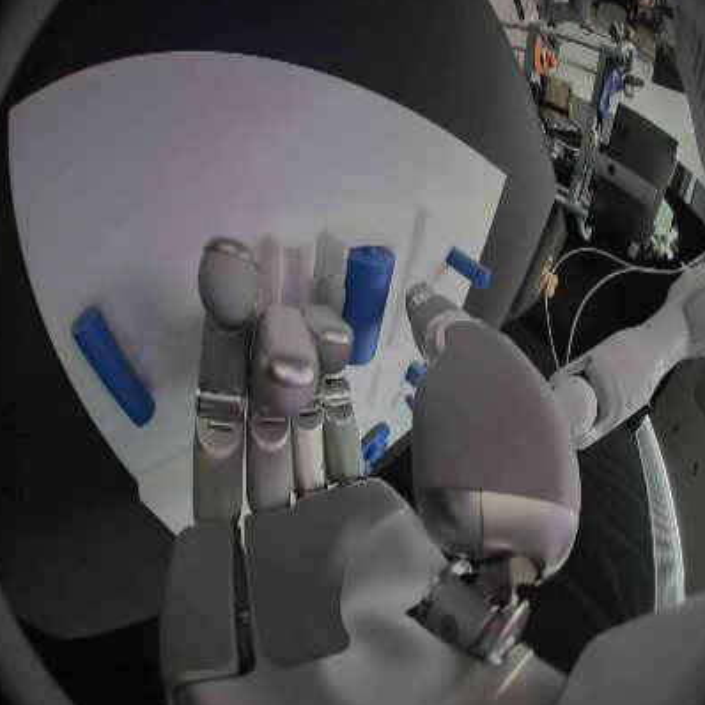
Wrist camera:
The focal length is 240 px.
(1) Work out how far point (337, 183) is from the camera's viewpoint. I need it in cm. Just the number.
Solution: 11.6
(2) Estimate the camera's range to the short blue cylinder located at (365, 300). I need it in cm. Just the number.
Solution: 13.0
(3) Give me the range from the camera to point (270, 158). I need it in cm. Just the number.
Solution: 9.0
(4) Point (337, 183) to the short blue cylinder located at (365, 300), how far, in cm? Just the number.
Solution: 5.4
(5) How far is point (404, 181) from where the picture was taken, in cm? Just the number.
Solution: 14.2
